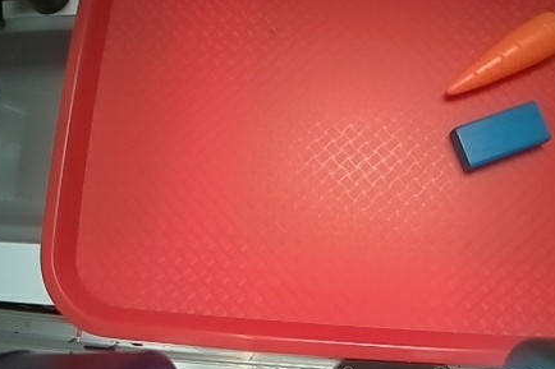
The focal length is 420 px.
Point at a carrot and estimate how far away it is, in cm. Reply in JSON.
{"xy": [541, 37], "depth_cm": 28.4}
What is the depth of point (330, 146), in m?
0.30
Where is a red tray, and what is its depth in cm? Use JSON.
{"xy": [262, 193], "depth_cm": 29.6}
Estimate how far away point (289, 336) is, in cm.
27.8
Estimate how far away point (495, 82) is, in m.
0.30
